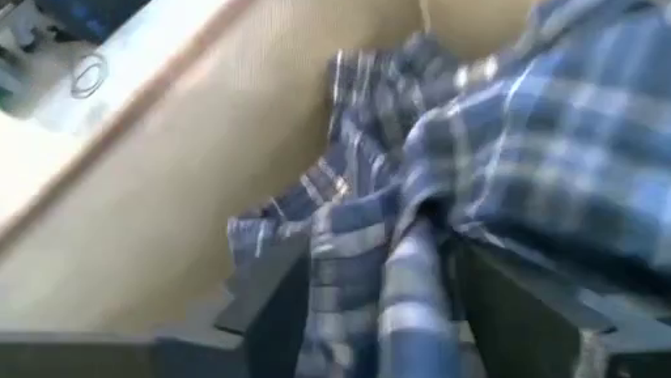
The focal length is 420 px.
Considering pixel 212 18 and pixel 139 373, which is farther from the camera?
pixel 212 18

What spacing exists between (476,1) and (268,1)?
0.368 ft

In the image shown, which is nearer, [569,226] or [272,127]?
[569,226]

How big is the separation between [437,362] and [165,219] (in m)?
0.167

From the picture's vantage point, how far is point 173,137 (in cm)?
19.8

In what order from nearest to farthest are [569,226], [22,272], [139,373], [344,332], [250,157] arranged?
[139,373] → [569,226] → [344,332] → [22,272] → [250,157]

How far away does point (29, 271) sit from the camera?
177 millimetres

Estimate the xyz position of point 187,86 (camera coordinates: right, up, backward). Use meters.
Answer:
(-0.068, 0.047, -0.193)

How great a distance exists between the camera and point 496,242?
9.4cm

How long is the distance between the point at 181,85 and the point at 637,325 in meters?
0.186

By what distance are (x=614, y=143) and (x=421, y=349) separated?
59mm

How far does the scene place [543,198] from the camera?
8.8 cm

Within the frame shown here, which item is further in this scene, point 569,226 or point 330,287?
point 330,287

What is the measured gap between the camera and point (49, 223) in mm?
177

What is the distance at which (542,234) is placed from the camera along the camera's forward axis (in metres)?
0.089

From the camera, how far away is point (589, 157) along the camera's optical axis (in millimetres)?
89

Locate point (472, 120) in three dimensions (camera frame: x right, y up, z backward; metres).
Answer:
(0.033, 0.016, -0.102)

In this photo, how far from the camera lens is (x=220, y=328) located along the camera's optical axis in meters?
0.062

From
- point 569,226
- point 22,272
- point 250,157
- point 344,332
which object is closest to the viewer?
point 569,226

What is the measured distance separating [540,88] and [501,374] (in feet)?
0.207

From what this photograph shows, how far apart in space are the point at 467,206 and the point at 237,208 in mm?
163

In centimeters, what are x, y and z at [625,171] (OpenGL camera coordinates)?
(6.0, 0.3, -8.6)

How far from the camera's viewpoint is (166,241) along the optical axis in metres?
0.216
